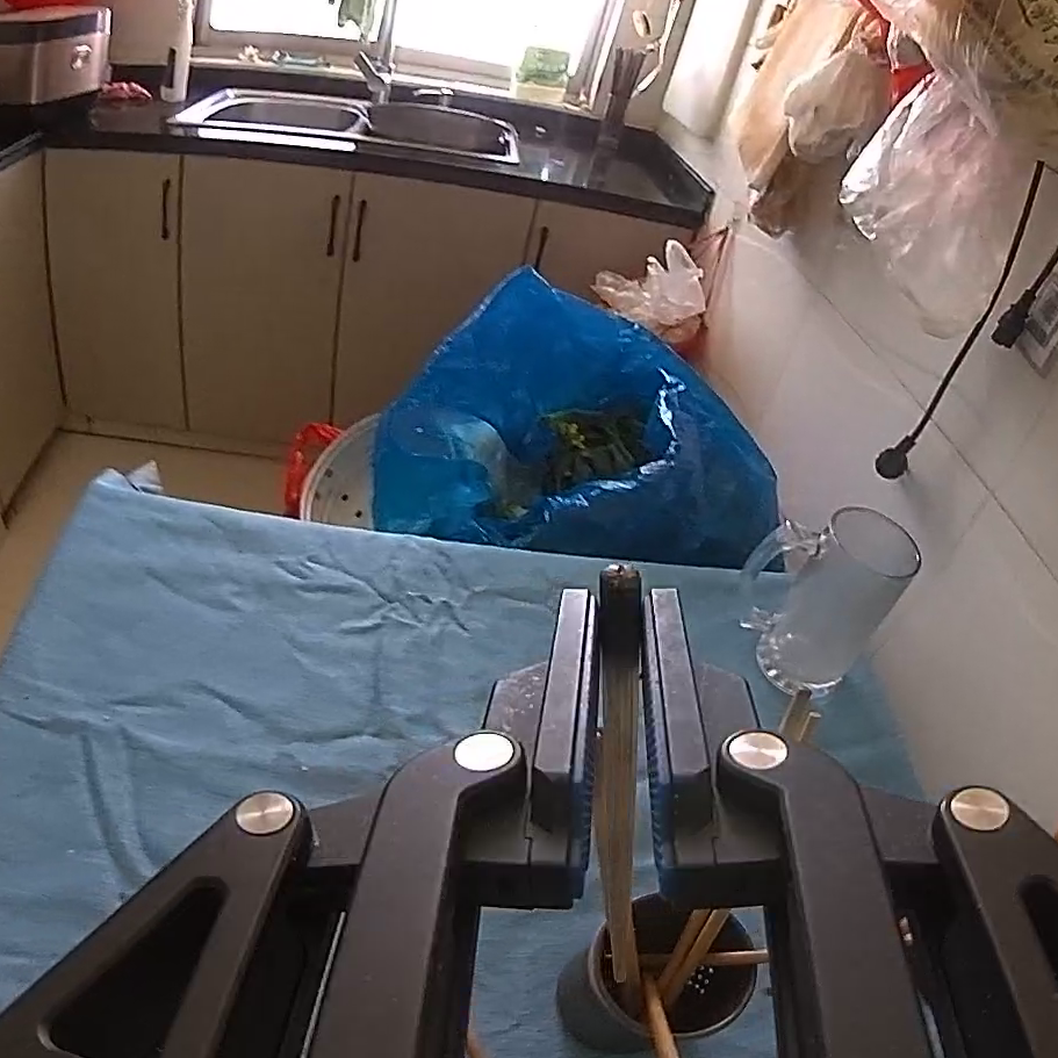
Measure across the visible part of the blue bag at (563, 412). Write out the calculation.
Real size ~ 40.2 cm
Opposite edges: (404, 394), (748, 434)
Size in pixels = sqrt((748 - 404)**2 + (434 - 394)**2) = 346 px
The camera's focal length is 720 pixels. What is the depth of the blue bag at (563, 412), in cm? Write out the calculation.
Depth = focal length * real size / size in pixels = 720 * 40.2 / 346 = 83.7 cm
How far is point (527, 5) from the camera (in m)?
1.66
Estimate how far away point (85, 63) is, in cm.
100.8
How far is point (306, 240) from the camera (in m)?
1.30
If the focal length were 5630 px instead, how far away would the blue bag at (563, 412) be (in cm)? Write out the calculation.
Depth = focal length * real size / size in pixels = 5630 * 40.2 / 346 = 654.1 cm
